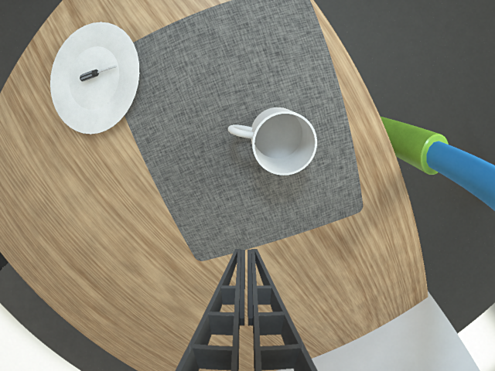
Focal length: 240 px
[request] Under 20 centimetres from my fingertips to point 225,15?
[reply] no
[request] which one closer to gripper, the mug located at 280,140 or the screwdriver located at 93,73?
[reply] mug
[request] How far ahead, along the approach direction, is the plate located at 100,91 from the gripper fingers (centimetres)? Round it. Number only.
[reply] 30
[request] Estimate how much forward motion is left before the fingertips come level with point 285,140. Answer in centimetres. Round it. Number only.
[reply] 30
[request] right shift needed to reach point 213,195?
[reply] no
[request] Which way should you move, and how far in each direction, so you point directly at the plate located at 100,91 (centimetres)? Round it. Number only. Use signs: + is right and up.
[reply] (-26, 10)
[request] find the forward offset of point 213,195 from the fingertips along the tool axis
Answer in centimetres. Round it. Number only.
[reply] 31
